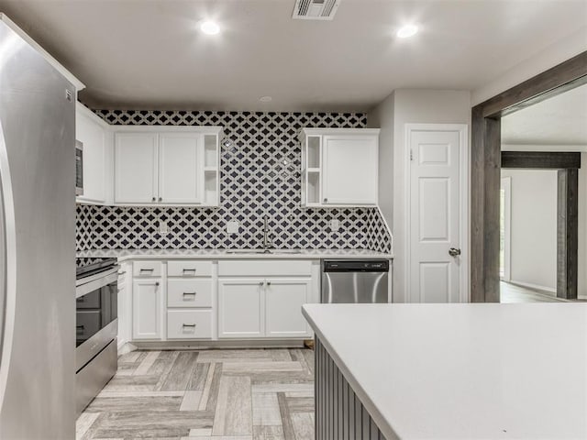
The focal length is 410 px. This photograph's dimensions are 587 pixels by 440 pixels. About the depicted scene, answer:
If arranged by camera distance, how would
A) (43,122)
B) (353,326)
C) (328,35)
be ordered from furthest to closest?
(328,35) > (43,122) > (353,326)

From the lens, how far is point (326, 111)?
4316mm

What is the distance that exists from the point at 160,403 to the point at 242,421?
23.2 inches

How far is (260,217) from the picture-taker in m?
4.36

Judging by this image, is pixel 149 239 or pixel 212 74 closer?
pixel 212 74

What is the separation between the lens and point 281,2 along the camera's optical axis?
2170mm

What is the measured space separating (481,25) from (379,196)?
6.14ft

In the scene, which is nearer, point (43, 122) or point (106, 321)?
point (43, 122)

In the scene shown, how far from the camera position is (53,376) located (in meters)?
1.50

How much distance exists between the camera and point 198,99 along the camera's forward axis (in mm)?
3859

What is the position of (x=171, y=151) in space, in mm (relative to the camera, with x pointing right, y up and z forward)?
(-1174, 660, 3916)

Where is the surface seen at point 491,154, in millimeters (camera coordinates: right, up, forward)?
(1724, 572, 3537)

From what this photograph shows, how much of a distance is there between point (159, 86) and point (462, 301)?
10.8 feet

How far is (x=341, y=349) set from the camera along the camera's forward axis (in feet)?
3.02

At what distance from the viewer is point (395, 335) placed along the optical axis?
1.02m

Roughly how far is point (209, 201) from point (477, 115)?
8.66ft

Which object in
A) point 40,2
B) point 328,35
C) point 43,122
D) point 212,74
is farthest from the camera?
point 212,74

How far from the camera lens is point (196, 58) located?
9.47ft

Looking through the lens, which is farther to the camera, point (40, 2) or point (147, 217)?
point (147, 217)

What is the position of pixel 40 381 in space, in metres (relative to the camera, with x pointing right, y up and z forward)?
(-0.87, -0.56, 1.40)

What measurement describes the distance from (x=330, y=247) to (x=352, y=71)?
75.5 inches

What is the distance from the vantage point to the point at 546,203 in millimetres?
7293

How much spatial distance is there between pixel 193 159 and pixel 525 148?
556 cm
